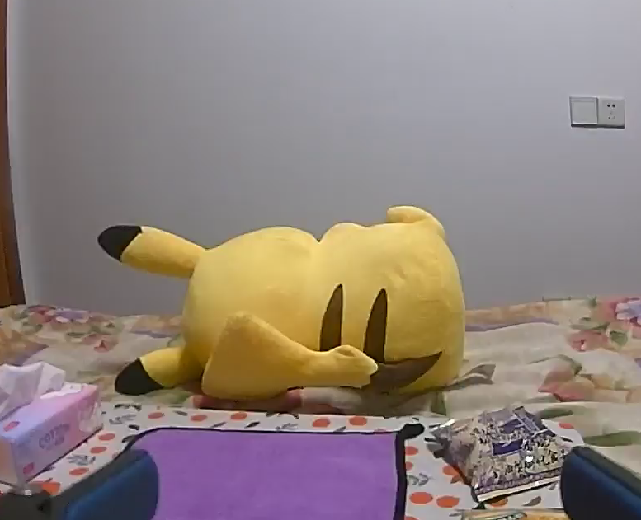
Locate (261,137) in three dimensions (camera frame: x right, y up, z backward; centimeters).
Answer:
(-18.4, 38.3, -187.4)

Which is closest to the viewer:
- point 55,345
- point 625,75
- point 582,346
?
point 582,346

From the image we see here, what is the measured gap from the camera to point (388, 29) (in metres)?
1.749

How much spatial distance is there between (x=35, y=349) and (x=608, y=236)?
1569 mm

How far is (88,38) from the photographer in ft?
6.349

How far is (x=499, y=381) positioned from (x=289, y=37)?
1368mm

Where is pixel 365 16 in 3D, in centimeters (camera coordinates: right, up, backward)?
(12.8, 74.2, -175.6)

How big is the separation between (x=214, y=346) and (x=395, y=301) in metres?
0.228

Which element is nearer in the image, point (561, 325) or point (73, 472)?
point (73, 472)

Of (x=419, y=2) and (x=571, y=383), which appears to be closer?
(x=571, y=383)

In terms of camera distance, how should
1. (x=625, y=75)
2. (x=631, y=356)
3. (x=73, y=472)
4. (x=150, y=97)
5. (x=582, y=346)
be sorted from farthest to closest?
(x=150, y=97), (x=625, y=75), (x=582, y=346), (x=631, y=356), (x=73, y=472)

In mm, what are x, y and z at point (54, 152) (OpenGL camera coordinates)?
(-950, 398, -2024)

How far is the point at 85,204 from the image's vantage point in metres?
2.032

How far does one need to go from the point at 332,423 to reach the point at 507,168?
1.286 metres

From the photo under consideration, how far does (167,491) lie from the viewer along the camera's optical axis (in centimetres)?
52.3

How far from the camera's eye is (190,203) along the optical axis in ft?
6.405

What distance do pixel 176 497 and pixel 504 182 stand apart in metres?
1.483

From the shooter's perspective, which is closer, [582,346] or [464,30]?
[582,346]

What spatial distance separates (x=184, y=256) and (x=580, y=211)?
131.1cm

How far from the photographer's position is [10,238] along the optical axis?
2.023 metres

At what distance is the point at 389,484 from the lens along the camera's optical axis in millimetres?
520

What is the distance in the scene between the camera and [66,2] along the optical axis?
193.1cm

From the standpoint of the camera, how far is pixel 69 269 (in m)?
2.086
